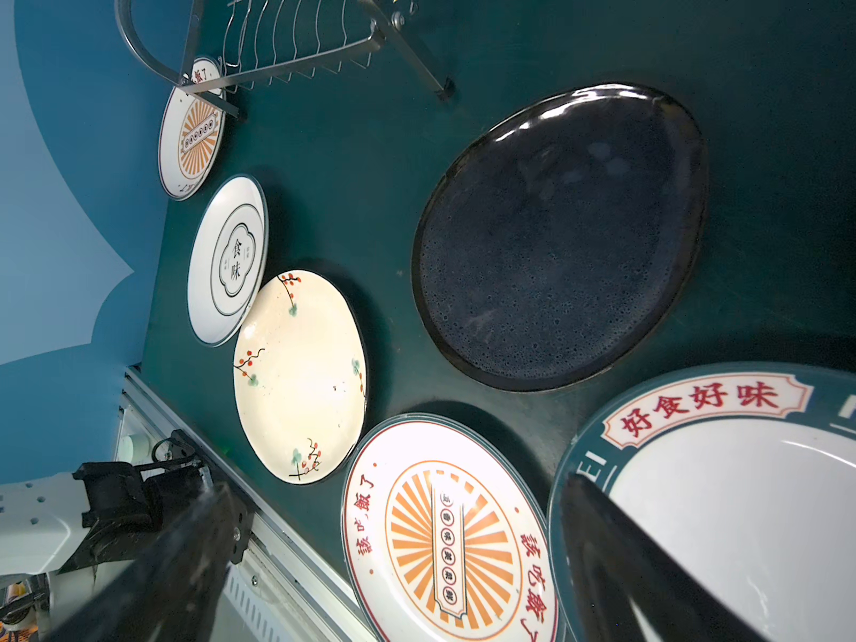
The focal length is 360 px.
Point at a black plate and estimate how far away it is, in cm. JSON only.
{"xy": [561, 226], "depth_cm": 23.5}
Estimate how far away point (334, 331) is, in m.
0.349
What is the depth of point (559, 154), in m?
0.238
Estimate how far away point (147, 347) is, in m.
0.619
